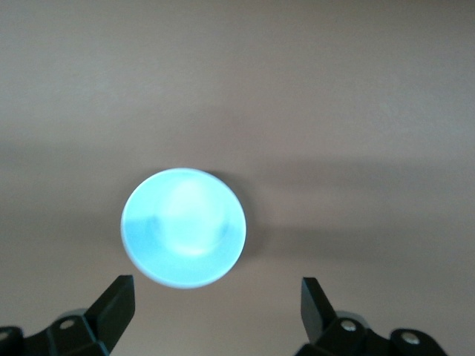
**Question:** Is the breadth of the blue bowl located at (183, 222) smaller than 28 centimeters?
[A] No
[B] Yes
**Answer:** B

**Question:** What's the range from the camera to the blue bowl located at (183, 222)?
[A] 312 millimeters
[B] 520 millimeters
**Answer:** A

